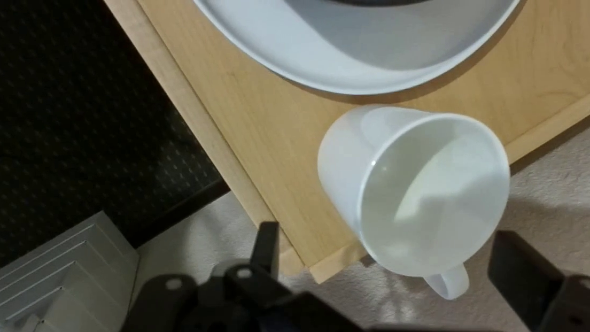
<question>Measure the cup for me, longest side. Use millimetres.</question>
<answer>close to 123 millimetres</answer>
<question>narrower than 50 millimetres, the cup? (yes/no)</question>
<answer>no</answer>
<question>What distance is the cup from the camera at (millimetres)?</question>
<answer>Estimated at 230 millimetres.</answer>
